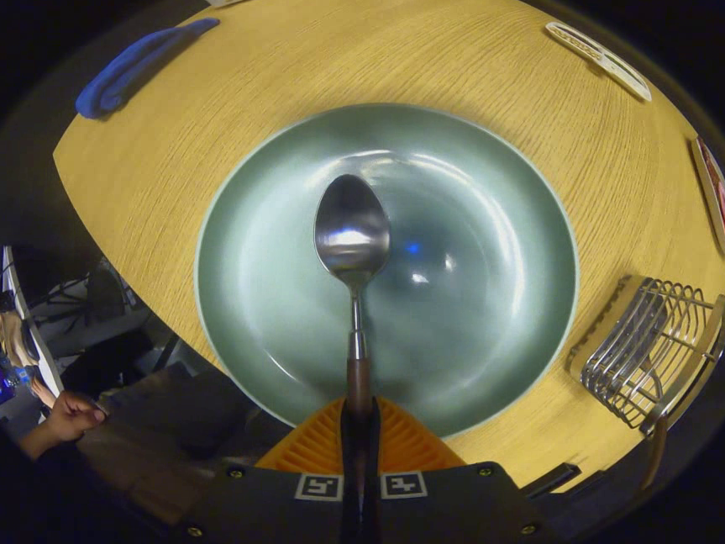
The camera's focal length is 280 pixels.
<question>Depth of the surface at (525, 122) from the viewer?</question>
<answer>Approx. 0.136 m</answer>
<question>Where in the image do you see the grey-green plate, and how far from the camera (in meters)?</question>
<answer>(491, 231), 0.140 m</answer>
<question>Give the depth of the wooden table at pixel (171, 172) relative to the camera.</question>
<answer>Approx. 0.163 m</answer>
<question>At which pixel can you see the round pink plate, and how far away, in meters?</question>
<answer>Round pink plate not visible</answer>
